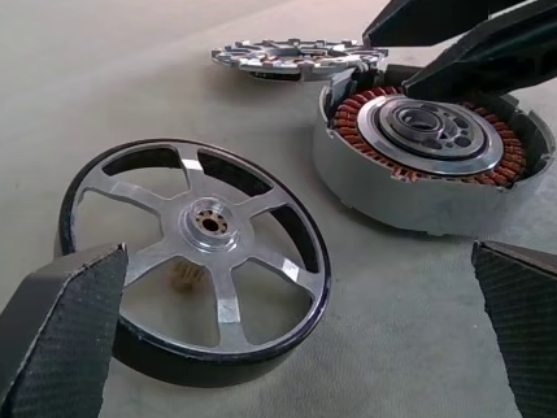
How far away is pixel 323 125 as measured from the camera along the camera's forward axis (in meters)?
0.203

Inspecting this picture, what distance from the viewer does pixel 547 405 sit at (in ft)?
0.263

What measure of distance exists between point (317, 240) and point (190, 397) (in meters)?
0.064

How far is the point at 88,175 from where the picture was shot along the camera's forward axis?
0.485 ft

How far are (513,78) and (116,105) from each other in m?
0.169

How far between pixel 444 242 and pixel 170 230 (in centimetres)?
11.3

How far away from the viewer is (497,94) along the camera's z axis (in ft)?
0.599

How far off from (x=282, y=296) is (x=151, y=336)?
58mm

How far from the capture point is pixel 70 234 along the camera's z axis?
0.134m

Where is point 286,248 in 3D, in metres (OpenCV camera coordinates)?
(0.003, 0.014, 0.184)

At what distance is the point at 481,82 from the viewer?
17.7cm

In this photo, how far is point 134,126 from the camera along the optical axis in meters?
0.229

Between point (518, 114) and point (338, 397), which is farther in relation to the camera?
point (518, 114)

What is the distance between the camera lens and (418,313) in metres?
0.172

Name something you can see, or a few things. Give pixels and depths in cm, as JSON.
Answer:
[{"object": "motor housing", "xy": [429, 152], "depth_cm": 19.9}]

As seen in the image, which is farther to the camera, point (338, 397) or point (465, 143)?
point (465, 143)

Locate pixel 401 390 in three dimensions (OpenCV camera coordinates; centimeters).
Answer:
(3.5, 5.2, 14.8)
